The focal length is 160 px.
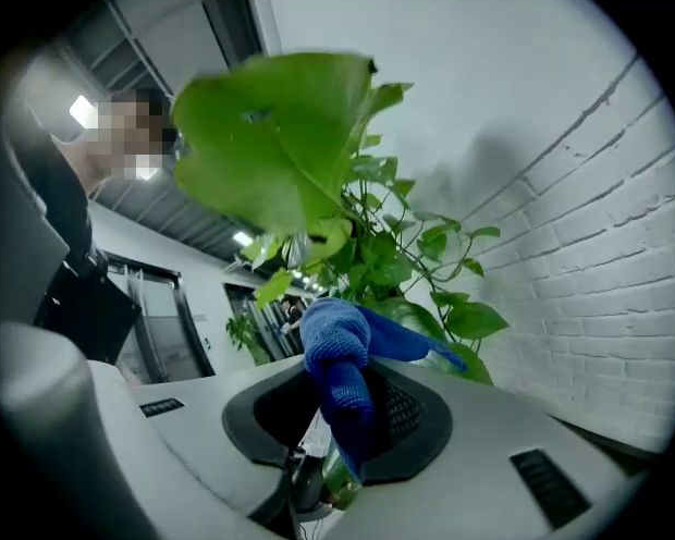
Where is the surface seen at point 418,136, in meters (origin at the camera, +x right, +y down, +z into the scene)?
(0.261, -0.438, 0.421)

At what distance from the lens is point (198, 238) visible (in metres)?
2.85

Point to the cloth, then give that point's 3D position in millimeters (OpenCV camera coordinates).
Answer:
(341, 354), at (2, 41, 75)

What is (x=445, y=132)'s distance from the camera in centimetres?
33.2

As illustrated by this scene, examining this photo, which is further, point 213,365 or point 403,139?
point 213,365

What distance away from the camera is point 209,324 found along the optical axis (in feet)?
7.87

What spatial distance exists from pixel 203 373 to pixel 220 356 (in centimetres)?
46.8

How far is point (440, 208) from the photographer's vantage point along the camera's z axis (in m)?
0.52

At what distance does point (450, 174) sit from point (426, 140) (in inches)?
5.27

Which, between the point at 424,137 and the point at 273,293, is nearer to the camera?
the point at 424,137

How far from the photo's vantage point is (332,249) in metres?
0.26

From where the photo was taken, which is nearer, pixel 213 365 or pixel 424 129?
pixel 424 129

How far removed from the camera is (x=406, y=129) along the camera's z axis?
44.0cm

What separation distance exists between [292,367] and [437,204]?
658mm

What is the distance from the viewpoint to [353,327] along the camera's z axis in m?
0.09

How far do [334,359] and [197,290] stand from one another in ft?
11.72

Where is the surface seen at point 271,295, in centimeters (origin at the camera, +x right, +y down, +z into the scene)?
(-25.2, 9.7, 60.6)

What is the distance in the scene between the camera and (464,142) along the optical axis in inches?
11.94

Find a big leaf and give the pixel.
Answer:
(281,147)
